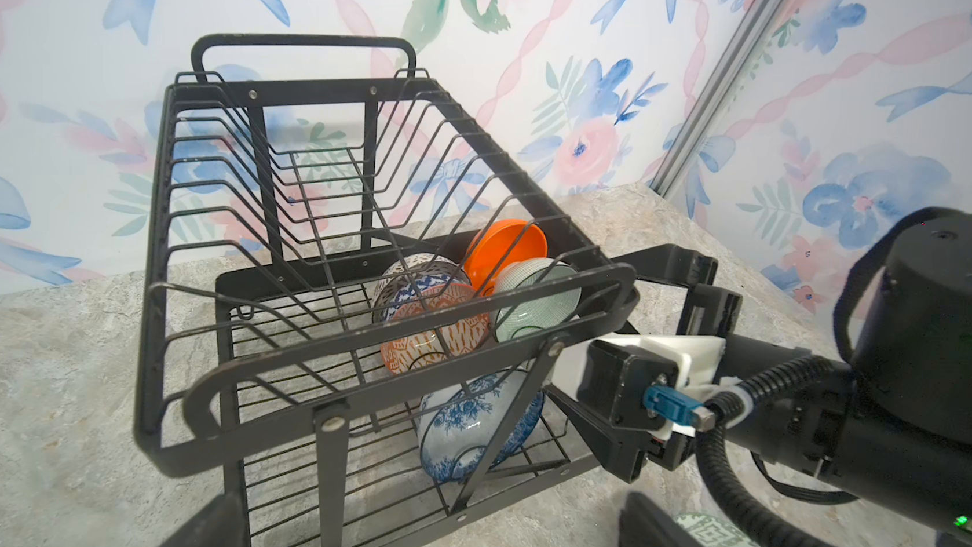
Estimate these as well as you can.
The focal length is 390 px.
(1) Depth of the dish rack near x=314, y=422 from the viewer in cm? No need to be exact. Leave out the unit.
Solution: 13
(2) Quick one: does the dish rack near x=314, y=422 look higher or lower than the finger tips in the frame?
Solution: higher
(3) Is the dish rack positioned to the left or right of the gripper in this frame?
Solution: left
